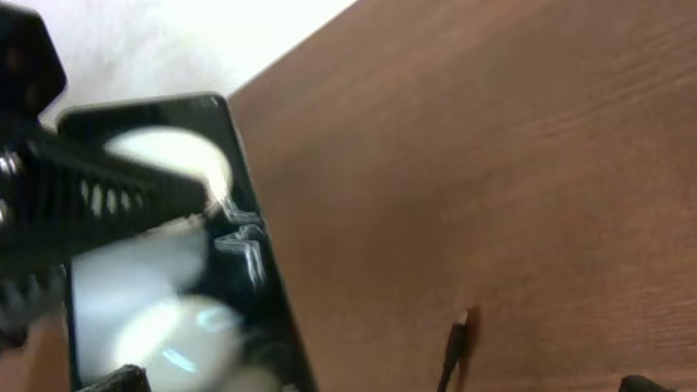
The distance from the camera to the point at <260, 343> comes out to 168 mm.
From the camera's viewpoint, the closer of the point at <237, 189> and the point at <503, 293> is the point at <237, 189>.
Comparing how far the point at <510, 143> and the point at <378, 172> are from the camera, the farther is the point at <378, 172>.
